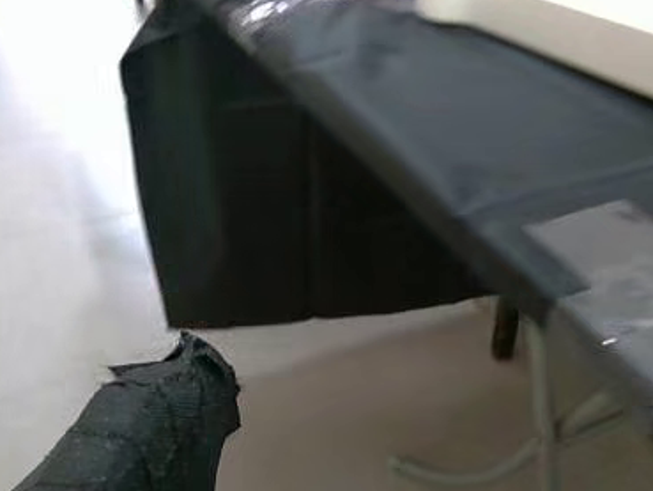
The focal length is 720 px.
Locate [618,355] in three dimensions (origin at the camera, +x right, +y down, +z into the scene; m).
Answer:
(0.094, 0.035, 0.220)

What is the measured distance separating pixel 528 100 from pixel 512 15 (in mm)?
112

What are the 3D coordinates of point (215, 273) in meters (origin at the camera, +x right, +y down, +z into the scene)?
(-0.139, 0.038, 0.938)

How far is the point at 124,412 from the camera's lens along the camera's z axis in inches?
3.17

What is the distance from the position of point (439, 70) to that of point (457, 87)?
1.10 inches

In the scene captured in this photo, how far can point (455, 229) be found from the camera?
0.982 ft

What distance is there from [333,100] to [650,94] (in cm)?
18.0

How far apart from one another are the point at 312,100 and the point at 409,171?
11.8 cm

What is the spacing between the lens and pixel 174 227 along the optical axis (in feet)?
2.905

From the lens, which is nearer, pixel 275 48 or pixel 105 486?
pixel 105 486

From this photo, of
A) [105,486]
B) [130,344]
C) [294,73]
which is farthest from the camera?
[130,344]

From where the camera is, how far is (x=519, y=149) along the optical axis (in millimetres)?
342

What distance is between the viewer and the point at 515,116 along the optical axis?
0.379m

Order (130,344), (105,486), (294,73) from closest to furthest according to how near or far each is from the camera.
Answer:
(105,486), (294,73), (130,344)

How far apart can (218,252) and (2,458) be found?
39.8cm

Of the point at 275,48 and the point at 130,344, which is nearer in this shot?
the point at 275,48

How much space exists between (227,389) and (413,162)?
0.805 feet

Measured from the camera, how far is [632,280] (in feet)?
0.816

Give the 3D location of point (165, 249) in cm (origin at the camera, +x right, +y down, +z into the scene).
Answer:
(-19.2, 0.6, 90.3)

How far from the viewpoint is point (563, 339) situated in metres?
0.243

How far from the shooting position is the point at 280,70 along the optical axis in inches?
18.39

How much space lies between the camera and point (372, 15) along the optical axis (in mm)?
521

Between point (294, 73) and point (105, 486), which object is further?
point (294, 73)
